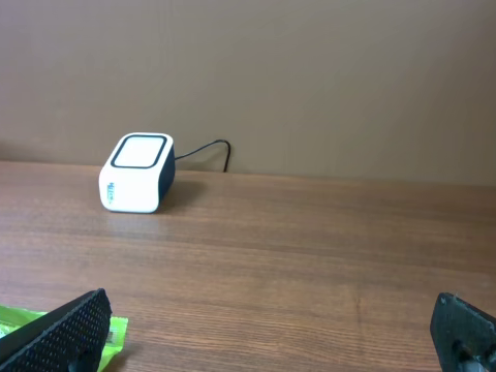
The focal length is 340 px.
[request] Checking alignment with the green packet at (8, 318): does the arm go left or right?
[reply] Left
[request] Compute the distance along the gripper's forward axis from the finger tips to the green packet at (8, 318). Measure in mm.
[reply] 136 millimetres
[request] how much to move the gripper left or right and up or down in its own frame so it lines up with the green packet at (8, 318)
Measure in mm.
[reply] Left by 223 millimetres, then down by 149 millimetres
